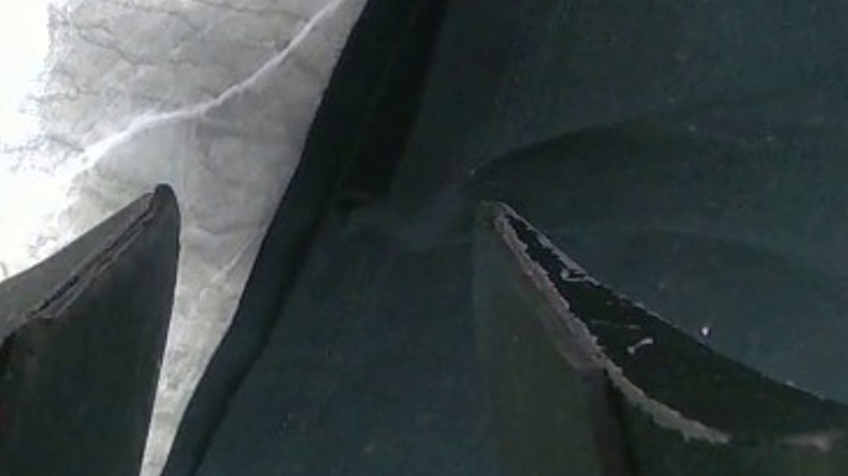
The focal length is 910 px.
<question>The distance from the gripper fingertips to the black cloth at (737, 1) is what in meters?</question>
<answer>~0.087 m.</answer>
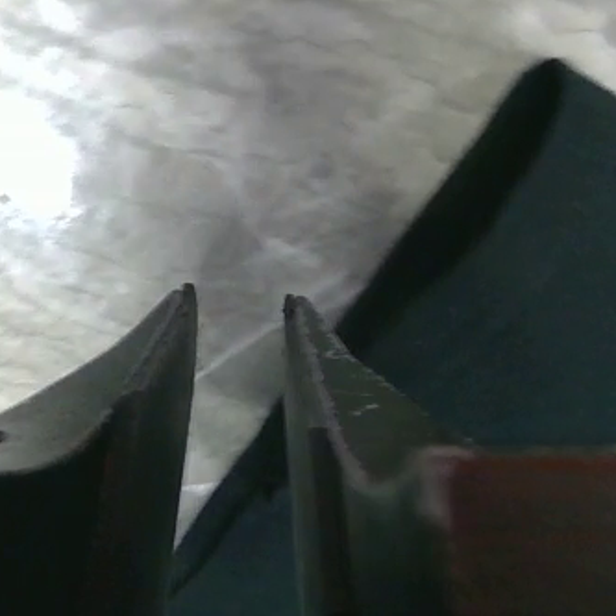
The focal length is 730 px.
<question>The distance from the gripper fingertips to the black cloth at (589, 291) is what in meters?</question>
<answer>~0.082 m.</answer>
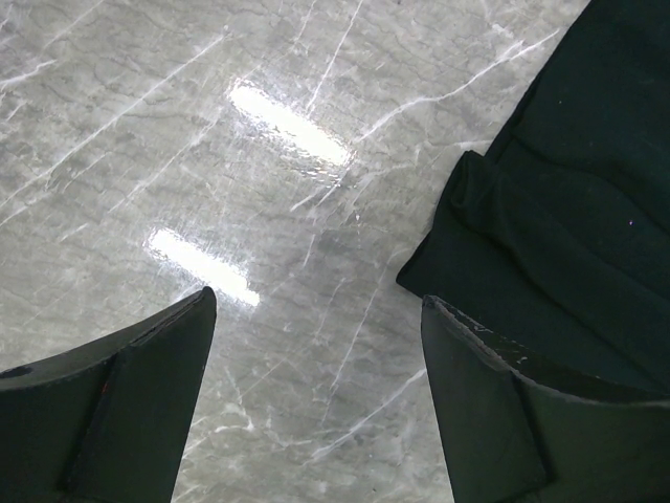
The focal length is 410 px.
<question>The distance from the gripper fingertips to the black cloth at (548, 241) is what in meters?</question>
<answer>~0.174 m.</answer>
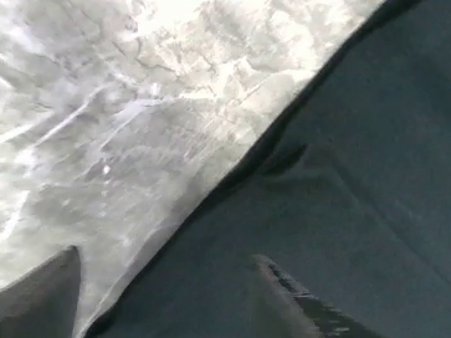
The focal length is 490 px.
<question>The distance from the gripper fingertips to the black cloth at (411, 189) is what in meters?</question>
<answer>~0.122 m.</answer>
